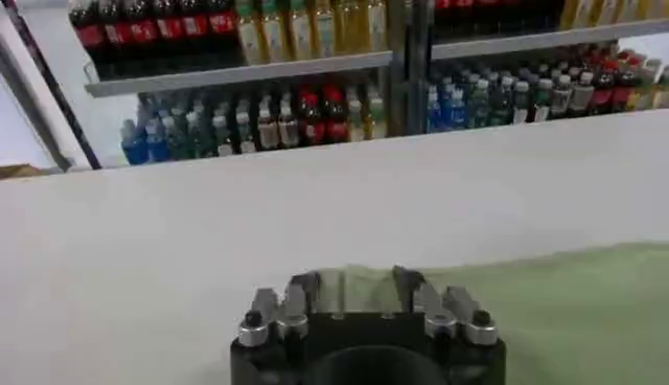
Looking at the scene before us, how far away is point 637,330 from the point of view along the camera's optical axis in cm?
18.8

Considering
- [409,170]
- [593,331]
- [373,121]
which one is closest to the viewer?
[593,331]

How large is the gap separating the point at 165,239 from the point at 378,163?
208mm

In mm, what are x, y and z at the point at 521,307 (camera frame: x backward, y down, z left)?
(-204, 66, -111)

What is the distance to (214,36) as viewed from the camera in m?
0.951

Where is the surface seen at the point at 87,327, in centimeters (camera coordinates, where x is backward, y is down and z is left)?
(-21.6, 8.3, 15.7)

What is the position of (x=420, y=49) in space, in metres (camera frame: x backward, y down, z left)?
(-0.927, -0.397, -0.230)

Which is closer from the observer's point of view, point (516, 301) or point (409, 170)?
point (516, 301)

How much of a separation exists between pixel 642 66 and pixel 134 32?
5.121 ft

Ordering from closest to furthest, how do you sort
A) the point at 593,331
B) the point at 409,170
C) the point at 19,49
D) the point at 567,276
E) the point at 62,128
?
1. the point at 593,331
2. the point at 567,276
3. the point at 409,170
4. the point at 19,49
5. the point at 62,128

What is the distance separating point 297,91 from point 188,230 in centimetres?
96.5

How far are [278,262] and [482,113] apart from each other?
3.548ft

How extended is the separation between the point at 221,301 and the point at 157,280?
56 mm

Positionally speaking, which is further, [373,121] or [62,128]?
[62,128]

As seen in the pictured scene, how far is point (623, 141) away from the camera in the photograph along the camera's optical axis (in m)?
0.352

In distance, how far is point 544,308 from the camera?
0.664ft

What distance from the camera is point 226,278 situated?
0.241 meters

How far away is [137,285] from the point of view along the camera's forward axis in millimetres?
242

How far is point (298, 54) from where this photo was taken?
39.27 inches

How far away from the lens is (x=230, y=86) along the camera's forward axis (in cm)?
122.6

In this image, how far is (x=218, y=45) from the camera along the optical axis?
3.198ft

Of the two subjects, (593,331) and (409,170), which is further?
(409,170)

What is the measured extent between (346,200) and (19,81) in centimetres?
192.6
